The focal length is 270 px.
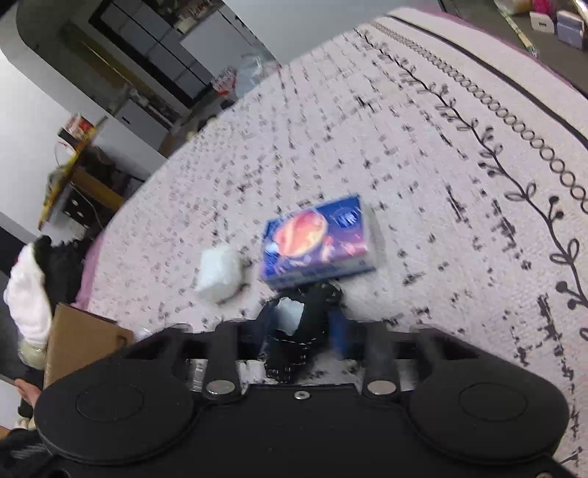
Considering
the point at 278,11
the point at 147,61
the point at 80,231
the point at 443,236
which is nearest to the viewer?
the point at 443,236

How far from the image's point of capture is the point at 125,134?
148.4 centimetres

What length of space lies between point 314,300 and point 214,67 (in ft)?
8.86

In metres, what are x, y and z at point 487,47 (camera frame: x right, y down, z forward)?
(0.172, -0.180, 0.160)

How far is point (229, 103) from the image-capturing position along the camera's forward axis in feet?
6.06

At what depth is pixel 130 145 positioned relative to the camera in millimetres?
1506

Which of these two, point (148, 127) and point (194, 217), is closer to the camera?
point (194, 217)

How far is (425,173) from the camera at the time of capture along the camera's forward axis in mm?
160

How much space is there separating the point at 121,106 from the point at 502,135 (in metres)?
3.13

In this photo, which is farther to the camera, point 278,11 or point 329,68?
point 278,11

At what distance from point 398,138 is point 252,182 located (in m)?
0.15

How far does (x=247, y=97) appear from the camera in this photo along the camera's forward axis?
1.394 ft

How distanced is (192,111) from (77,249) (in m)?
2.52

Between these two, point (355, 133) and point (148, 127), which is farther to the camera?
point (148, 127)

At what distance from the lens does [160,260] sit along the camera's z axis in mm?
325

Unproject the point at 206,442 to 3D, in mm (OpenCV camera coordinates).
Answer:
(-18, 38, 39)

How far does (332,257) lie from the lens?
0.15 m

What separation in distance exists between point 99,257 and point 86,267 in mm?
161

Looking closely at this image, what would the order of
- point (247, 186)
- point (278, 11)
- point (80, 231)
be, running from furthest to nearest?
point (80, 231), point (278, 11), point (247, 186)

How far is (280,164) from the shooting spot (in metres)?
0.26

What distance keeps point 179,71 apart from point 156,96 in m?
0.39

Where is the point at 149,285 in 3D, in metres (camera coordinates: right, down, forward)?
(-0.197, 0.055, 0.312)

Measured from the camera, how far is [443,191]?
147 millimetres
